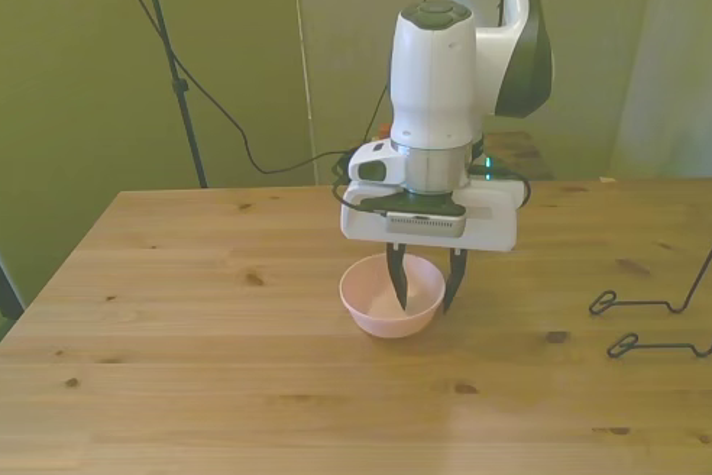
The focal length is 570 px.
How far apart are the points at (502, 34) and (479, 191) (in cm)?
17.3
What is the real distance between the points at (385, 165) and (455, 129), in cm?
8.1
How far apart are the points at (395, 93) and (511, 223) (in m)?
0.187
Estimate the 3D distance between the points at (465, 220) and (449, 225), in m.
0.018
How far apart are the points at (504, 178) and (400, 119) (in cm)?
13.0
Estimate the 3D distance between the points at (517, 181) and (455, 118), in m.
0.104
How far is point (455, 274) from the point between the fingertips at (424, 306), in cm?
6.8
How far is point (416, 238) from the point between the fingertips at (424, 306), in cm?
10.6
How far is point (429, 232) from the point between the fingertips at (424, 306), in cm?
11.4
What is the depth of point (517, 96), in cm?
61.3
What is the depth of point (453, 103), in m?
0.553
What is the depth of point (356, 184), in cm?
62.4
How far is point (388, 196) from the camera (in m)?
0.631
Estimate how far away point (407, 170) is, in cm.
58.9
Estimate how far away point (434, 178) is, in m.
0.585
